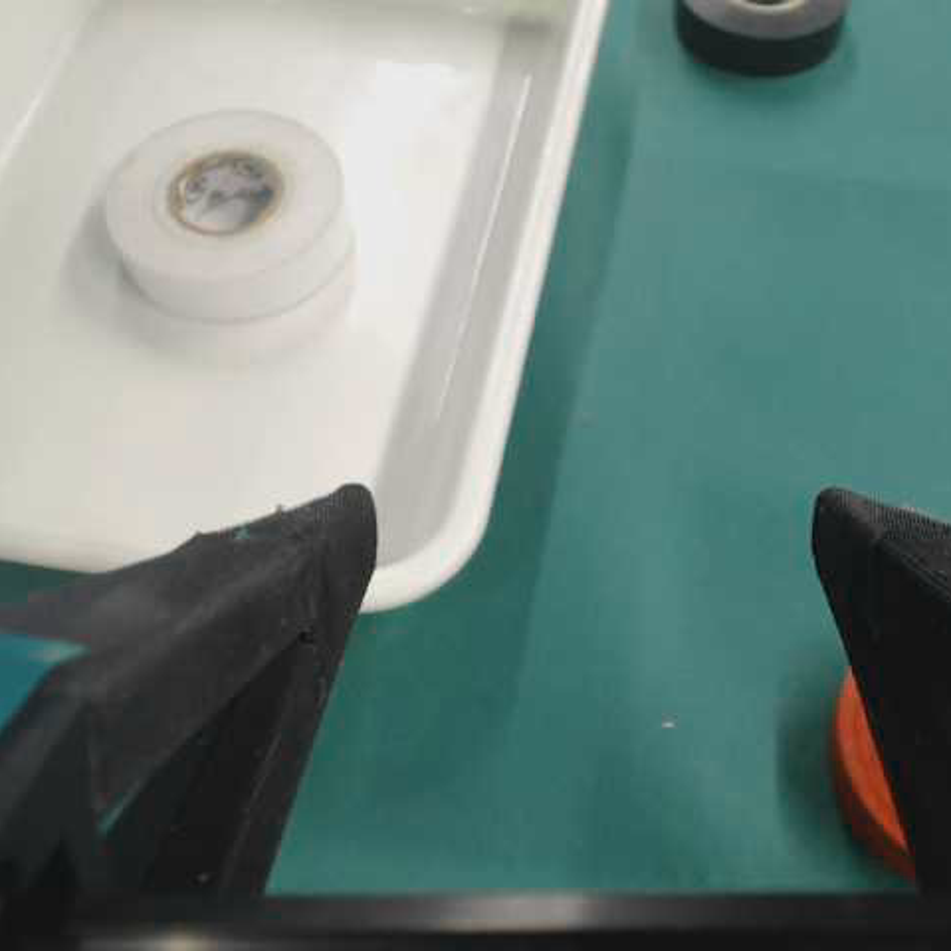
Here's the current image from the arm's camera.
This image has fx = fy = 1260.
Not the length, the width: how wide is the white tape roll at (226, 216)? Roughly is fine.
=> 7 cm
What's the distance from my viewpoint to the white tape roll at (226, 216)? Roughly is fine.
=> 41 cm
